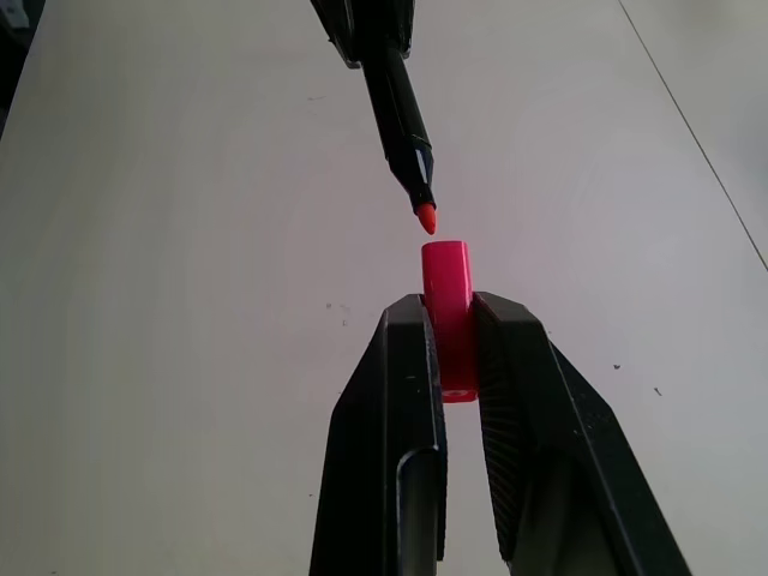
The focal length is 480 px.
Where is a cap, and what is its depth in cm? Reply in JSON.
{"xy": [447, 288], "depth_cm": 9.7}
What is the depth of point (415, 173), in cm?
11.5
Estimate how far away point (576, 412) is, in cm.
6.4
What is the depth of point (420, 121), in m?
0.126
